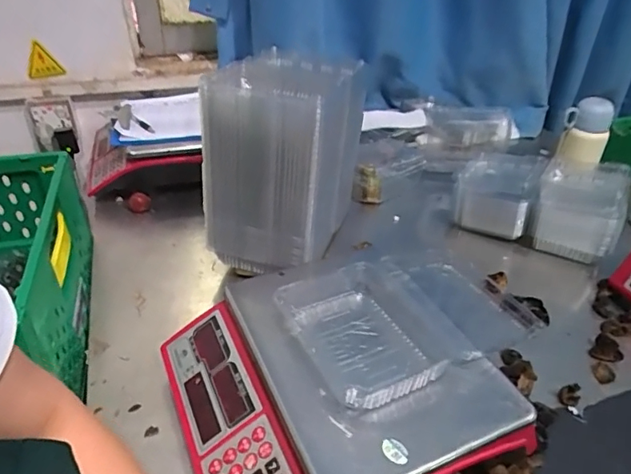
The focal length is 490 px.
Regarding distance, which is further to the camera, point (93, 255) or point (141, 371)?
point (93, 255)

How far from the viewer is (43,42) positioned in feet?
3.253

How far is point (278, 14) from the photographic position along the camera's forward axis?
0.976 meters

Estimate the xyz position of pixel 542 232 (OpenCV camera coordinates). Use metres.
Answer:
(0.378, -0.007, 0.814)

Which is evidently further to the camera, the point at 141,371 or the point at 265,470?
the point at 141,371

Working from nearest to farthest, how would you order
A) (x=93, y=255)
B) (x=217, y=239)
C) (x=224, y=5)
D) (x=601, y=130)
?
(x=217, y=239)
(x=93, y=255)
(x=601, y=130)
(x=224, y=5)

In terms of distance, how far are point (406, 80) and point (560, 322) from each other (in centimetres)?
75.3

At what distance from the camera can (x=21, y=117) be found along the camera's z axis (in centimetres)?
102.0

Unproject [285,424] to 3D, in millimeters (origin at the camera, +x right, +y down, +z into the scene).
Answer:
(-27, 169, 446)

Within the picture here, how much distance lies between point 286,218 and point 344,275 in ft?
0.415

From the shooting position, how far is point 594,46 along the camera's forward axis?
4.271 feet

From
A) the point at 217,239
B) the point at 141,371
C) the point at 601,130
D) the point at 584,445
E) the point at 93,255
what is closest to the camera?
the point at 584,445

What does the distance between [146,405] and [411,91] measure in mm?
994

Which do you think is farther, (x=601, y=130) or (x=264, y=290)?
(x=601, y=130)

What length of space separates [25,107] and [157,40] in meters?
0.310

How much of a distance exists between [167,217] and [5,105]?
0.447 meters

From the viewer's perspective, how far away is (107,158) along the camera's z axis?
93.4cm

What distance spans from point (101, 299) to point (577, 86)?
1393 millimetres

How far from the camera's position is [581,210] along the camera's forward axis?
77.0cm

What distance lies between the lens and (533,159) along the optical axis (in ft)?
2.946

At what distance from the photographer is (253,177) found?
25.12 inches

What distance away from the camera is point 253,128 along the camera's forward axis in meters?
0.596

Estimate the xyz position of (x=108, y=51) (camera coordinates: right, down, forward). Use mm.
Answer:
(-428, -383, 1027)
